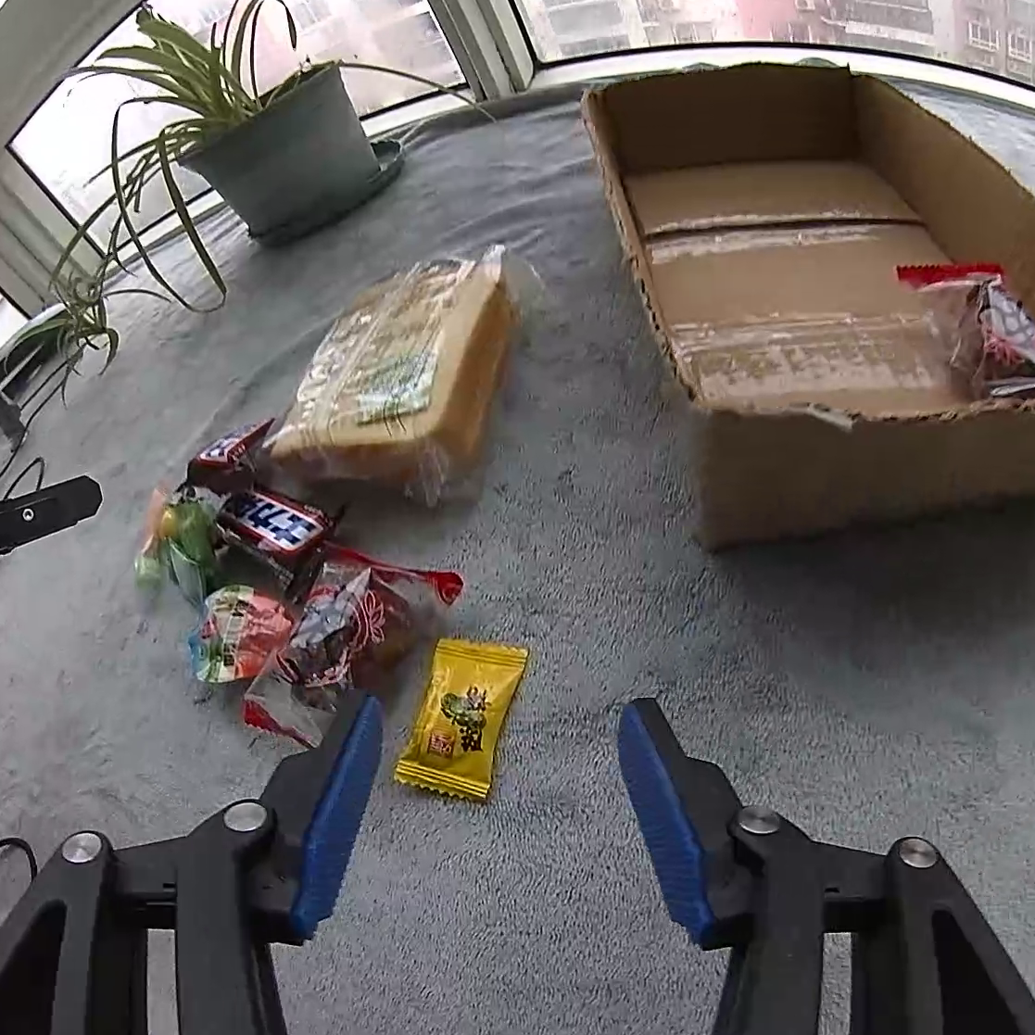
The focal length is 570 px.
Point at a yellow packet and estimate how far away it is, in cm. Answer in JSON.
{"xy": [476, 678], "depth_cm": 16.6}
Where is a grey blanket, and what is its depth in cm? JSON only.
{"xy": [450, 1004], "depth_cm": 12.6}
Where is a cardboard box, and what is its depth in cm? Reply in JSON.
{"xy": [769, 196], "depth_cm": 22.2}
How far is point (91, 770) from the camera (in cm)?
21.3
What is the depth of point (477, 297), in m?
0.208
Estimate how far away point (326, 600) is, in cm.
16.4
